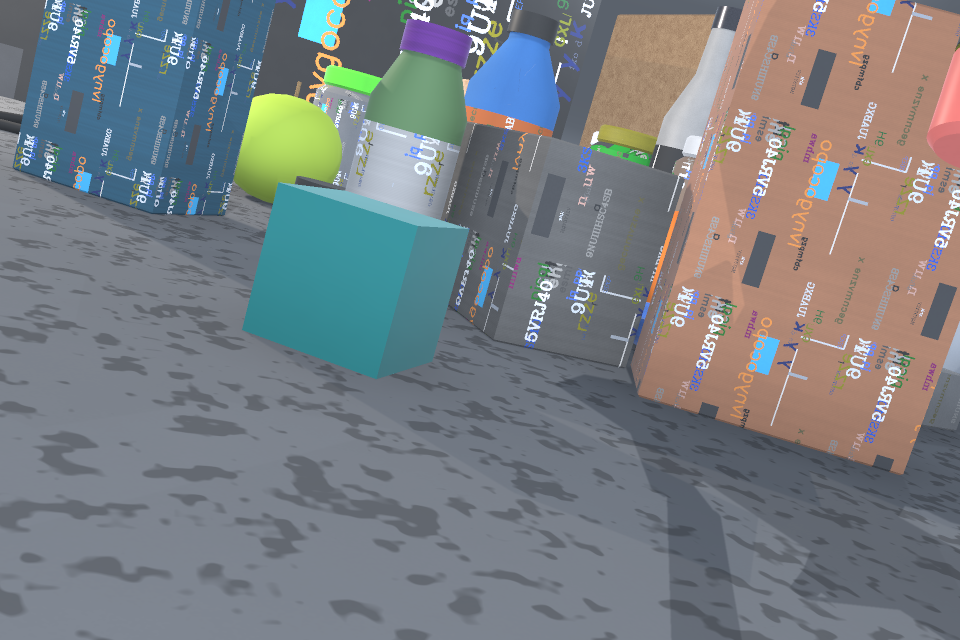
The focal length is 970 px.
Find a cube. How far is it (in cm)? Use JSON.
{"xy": [353, 279], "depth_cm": 26.8}
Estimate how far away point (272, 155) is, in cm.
60.2
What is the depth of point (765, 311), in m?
0.339
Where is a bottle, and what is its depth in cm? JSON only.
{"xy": [414, 123], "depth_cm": 41.3}
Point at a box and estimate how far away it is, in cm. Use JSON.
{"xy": [556, 242], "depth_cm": 37.3}
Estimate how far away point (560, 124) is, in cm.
119.4
